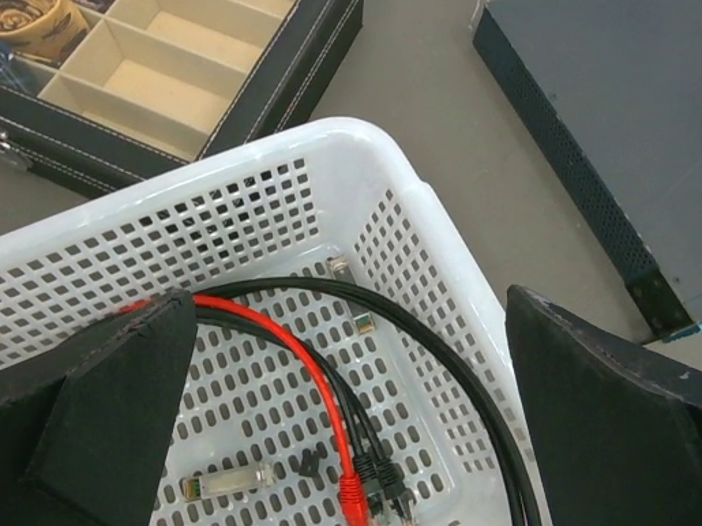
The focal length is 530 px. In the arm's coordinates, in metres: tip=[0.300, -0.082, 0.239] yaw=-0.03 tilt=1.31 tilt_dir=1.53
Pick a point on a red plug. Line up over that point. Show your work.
Red plug: pixel (352, 496)
Spot straight below the gripper: (340, 399)
Error right in the picture ≈ 0.008 m
Error up in the picture ≈ -0.053 m
Picture right, in the arm's axes = (cos(yaw), sin(yaw)) = (cos(-0.03), sin(-0.03)) = (1.000, -0.030)
Picture up, in the arm's axes = (-sin(yaw), cos(yaw)) = (0.030, 1.000)
Move = error right × picture right + error up × picture up = 0.008 × (1.000, -0.030) + (-0.053) × (0.030, 1.000) = (0.006, -0.053) m
Target = tip + move = (0.300, -0.082) + (0.006, -0.053) = (0.306, -0.135) m
Length of the move = √(0.006² + (-0.053)²) = 0.053 m
Lined up before moving (within 0.02 m)? 0.053 ≥ 0.02, so no
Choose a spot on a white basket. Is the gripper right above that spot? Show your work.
White basket: pixel (308, 194)
Spot straight below the gripper: (340, 399)
Error right in the picture ≈ -0.020 m
Error up in the picture ≈ 0.113 m
Picture right, in the arm's axes = (cos(yaw), sin(yaw)) = (cos(-0.03), sin(-0.03)) = (1.000, -0.030)
Picture up, in the arm's axes = (-sin(yaw), cos(yaw)) = (0.030, 1.000)
Move = error right × picture right + error up × picture up = -0.020 × (1.000, -0.030) + 0.113 × (0.030, 1.000) = (-0.017, 0.114) m
Target = tip + move = (0.300, -0.082) + (-0.017, 0.114) = (0.283, 0.032) m
Length of the move = √((-0.017)² + 0.114²) = 0.115 m
Lined up (within 0.02 m)? 0.115 ≥ 0.02, so no
